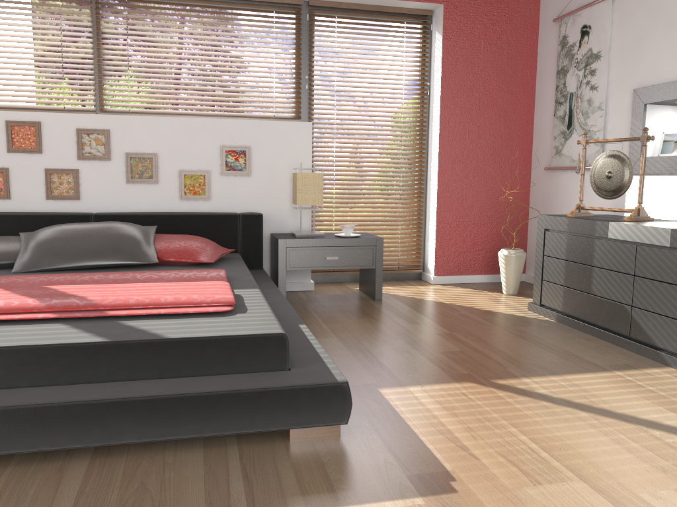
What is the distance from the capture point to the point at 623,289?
9.50 ft

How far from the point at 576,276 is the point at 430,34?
91.6 inches

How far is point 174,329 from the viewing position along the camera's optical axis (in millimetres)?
1923

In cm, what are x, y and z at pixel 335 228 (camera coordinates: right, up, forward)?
(-2, 19, 454)

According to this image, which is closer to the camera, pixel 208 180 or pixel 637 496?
pixel 637 496

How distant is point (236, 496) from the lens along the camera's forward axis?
4.89ft

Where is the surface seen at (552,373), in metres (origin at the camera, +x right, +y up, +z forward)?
(0.90, -0.51, 2.48)

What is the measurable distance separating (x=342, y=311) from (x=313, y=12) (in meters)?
2.28

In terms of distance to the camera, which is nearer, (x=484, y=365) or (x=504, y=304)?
(x=484, y=365)

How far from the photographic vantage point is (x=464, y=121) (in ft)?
14.7

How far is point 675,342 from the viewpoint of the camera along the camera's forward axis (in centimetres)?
259

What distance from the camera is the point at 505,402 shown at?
2.15 metres

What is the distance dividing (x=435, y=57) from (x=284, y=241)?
1.95m

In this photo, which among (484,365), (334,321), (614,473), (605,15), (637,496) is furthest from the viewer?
(605,15)

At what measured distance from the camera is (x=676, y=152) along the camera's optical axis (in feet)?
11.1

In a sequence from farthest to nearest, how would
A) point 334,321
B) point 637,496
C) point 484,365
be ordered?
point 334,321, point 484,365, point 637,496

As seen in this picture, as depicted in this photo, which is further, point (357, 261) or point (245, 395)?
point (357, 261)

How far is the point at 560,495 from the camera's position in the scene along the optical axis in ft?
4.98

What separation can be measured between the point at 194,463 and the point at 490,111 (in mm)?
3685

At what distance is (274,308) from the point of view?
2.80 m

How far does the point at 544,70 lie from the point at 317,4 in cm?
179

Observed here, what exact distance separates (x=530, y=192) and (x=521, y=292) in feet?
2.91

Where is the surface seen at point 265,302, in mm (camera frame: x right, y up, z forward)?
(-293, -198, 2353)
